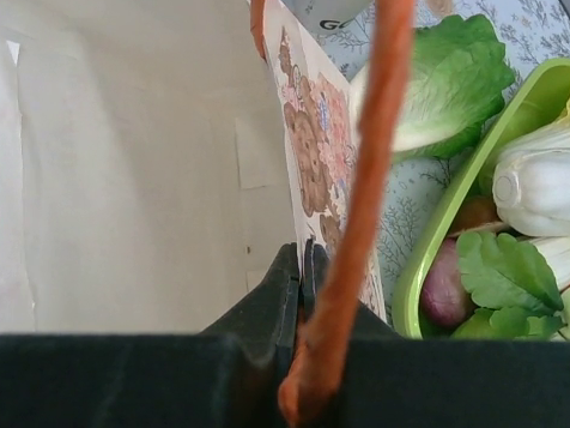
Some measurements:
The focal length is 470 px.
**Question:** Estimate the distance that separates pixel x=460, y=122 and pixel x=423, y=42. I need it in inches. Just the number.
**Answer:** 3.3

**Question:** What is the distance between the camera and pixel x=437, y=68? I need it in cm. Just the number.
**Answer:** 38.4

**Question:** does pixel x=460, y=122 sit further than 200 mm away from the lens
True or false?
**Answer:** true

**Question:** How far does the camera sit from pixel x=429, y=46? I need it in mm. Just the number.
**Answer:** 405

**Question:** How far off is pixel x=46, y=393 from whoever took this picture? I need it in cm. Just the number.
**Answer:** 3.3

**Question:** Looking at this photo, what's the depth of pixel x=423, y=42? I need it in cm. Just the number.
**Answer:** 41.3

